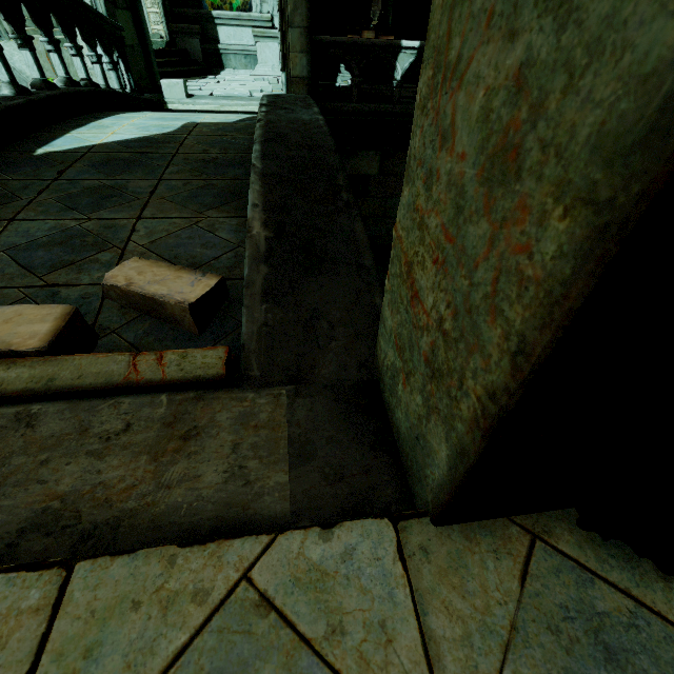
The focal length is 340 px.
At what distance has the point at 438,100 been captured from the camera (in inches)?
31.7

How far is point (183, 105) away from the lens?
7.68 m

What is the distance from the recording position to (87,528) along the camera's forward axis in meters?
1.07

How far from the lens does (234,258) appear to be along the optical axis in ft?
8.04

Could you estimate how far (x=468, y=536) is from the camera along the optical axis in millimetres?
1005

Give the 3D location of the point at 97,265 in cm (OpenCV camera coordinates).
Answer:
(-164, -49, 231)

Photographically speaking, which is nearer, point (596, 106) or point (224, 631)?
point (596, 106)

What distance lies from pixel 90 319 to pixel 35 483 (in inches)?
45.3

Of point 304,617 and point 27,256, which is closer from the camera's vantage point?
point 304,617

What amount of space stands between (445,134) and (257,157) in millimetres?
2513

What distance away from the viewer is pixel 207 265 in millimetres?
2381

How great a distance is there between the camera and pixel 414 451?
1.14m

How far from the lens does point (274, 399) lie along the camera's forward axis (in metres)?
1.47

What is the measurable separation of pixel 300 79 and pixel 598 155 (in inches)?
366

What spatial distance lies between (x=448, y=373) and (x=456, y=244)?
312mm

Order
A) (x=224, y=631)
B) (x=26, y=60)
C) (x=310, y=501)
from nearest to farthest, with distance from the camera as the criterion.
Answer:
(x=224, y=631), (x=310, y=501), (x=26, y=60)

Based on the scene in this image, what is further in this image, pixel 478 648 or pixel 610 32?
pixel 478 648

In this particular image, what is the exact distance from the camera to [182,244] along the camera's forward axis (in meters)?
2.51

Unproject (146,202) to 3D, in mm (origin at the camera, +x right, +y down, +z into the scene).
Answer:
(-1630, -1152, 2891)

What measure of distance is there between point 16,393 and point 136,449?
636 mm

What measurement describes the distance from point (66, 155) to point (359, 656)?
481 centimetres

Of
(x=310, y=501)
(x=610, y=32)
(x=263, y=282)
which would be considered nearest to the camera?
(x=610, y=32)

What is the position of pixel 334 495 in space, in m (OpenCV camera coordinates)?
(-0.01, 0.55, 1.18)
